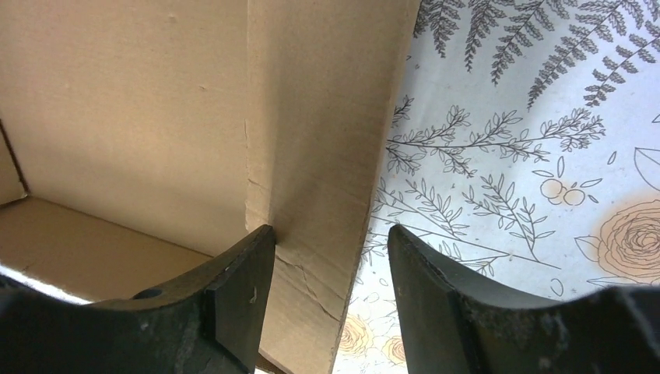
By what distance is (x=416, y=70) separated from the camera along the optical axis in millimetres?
153

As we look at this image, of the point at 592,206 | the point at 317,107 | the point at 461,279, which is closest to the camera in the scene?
the point at 461,279

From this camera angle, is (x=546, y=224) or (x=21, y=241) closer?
(x=546, y=224)

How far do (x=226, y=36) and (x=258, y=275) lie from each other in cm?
11.6

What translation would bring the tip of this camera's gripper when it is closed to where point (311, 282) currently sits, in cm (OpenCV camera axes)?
(-0.9, 2.4, 0.6)

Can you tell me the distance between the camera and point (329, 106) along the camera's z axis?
129 mm

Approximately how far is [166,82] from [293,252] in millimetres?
115

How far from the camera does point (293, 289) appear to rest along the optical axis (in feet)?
0.527

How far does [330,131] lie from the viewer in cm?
13.2

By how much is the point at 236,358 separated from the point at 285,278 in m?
0.070

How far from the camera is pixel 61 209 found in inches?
9.65

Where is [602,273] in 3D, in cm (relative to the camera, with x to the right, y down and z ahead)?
(13.0, 4.0, 16.1)

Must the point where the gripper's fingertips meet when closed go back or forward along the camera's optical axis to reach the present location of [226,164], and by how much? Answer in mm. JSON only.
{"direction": "forward", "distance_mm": 41}

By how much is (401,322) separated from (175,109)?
160 millimetres

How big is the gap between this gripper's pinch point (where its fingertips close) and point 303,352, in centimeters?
6.9

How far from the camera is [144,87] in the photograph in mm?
187

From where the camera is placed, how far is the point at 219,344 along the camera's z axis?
78 mm

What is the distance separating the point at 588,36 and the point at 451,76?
5.1 centimetres

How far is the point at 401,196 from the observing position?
0.177 meters

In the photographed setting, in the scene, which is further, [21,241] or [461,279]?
[21,241]

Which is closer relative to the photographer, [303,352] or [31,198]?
[303,352]

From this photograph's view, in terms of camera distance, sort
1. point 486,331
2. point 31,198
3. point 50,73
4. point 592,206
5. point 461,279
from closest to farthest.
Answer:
1. point 486,331
2. point 461,279
3. point 592,206
4. point 50,73
5. point 31,198

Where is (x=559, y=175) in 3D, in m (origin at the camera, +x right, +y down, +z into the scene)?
(0.103, -0.007, 0.151)

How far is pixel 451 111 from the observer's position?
155mm

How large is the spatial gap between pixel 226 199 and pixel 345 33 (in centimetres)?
12.2

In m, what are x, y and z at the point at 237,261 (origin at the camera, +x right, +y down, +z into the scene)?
(-0.028, 0.021, 0.099)

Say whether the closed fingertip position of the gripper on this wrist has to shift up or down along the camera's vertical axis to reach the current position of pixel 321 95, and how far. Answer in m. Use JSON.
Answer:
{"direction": "up", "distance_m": 0.055}
